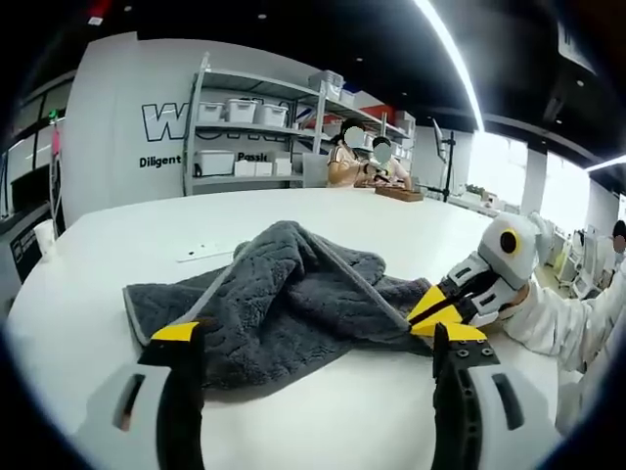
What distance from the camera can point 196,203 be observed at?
662 mm

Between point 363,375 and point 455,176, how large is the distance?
21.018 ft

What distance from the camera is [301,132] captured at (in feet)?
7.486

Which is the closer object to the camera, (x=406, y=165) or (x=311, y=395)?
(x=311, y=395)

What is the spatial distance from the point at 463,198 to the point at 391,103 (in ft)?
10.223

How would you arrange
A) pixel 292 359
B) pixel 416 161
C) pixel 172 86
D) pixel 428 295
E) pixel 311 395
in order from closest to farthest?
pixel 311 395, pixel 292 359, pixel 428 295, pixel 172 86, pixel 416 161

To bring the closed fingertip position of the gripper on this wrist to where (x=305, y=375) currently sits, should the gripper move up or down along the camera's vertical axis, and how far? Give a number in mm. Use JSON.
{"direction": "down", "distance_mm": 69}

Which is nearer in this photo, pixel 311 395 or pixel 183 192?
pixel 311 395

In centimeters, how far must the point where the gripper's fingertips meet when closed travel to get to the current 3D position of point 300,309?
7.0

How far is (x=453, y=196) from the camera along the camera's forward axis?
266.7cm

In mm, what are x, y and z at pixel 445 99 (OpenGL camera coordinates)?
(2920, 3062, -3249)

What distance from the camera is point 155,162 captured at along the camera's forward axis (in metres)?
1.734

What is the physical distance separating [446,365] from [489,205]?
3.811 meters

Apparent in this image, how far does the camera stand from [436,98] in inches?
132.07

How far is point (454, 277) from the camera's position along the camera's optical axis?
7.17 inches

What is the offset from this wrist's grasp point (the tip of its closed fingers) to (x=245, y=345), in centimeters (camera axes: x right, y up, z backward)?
(-5.0, -3.1, -0.7)

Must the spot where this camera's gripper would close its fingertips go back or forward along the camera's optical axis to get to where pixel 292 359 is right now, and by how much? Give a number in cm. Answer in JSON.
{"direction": "forward", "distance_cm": 2.8}

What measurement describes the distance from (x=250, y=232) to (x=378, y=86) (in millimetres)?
4584

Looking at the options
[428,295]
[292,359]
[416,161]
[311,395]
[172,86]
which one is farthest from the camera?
[416,161]

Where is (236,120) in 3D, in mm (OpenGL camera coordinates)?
(-803, 1131, -1725)

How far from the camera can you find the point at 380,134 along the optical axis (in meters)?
3.415

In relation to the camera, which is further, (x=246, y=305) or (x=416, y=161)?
(x=416, y=161)

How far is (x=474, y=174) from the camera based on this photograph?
4361 mm

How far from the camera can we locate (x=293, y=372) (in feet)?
0.472

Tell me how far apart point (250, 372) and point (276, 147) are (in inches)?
119.33

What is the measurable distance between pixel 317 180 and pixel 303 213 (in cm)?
114.1

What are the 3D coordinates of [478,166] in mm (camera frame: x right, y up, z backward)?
(4514, 1883, -4214)
